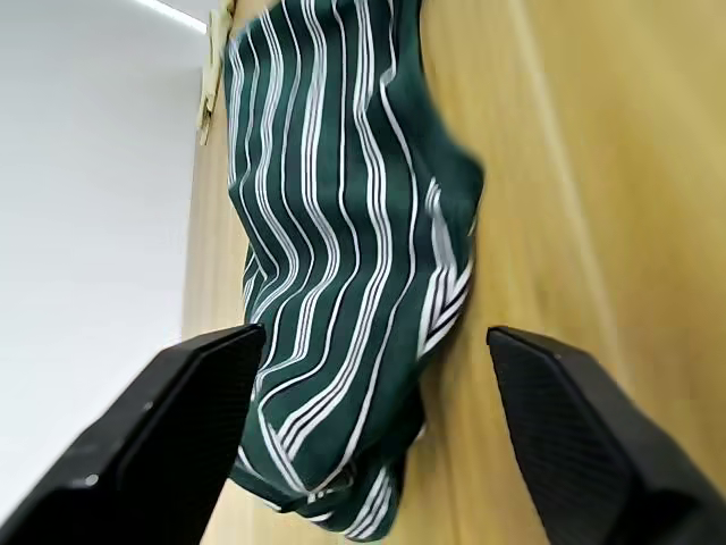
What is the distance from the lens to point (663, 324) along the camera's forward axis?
0.266 feet

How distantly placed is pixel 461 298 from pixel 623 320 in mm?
49

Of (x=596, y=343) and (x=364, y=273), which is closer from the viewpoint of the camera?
(x=596, y=343)

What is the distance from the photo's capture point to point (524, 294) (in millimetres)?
109

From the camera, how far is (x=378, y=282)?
0.152 metres

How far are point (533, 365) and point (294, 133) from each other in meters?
0.204

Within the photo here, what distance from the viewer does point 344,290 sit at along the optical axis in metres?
0.166

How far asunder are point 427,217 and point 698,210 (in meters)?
0.083

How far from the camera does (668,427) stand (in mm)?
76

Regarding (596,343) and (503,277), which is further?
(503,277)

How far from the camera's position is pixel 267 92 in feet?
0.843

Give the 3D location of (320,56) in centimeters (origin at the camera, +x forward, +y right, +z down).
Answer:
(21.2, -3.0, -14.5)

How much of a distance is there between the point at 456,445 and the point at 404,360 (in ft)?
0.115

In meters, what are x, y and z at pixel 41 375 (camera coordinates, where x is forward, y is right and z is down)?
(0.554, -0.531, 0.136)

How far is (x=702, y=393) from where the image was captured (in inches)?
2.86

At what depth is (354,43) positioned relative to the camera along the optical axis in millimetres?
190

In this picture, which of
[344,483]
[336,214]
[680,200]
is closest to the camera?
[680,200]

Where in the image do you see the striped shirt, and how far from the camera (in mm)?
[340, 260], 180 mm
